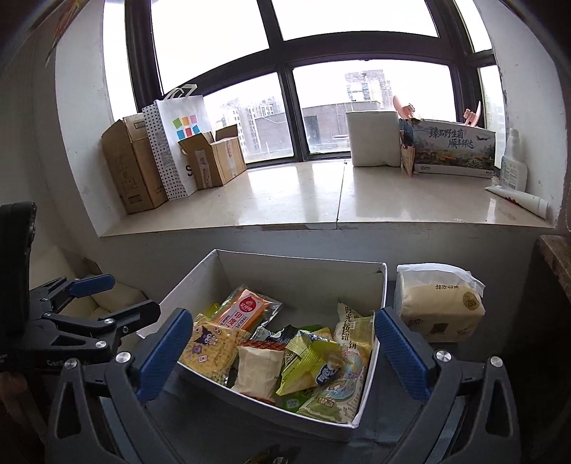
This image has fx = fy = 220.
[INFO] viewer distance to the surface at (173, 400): 25.5 cm
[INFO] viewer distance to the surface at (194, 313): 34.0 cm
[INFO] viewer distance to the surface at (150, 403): 24.7 cm
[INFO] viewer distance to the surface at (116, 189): 74.7 cm
